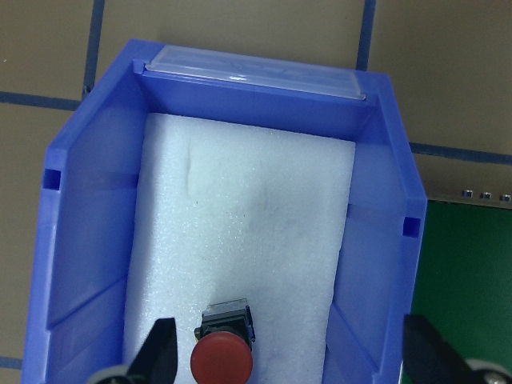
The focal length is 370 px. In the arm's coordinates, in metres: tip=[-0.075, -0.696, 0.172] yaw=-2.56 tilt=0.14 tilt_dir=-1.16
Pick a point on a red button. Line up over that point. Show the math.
Red button: pixel (223, 360)
Spot straight below the gripper: (271, 268)
Error right in the picture ≈ -0.034 m
Error up in the picture ≈ -0.042 m
Picture right, in the arm's axes = (cos(yaw), sin(yaw)) = (cos(-2.56), sin(-2.56)) = (-0.836, -0.549)
Picture up, in the arm's axes = (-sin(yaw), cos(yaw)) = (0.549, -0.836)
Move = error right × picture right + error up × picture up = -0.034 × (-0.836, -0.549) + (-0.042) × (0.549, -0.836) = (0.005, 0.054) m
Goal = tip + move = (-0.075, -0.696) + (0.005, 0.054) = (-0.070, -0.642) m
Distance to move = √(0.005² + 0.054²) = 0.054 m
Already lined up (within 0.02 m)? 0.054 ≥ 0.02, so no
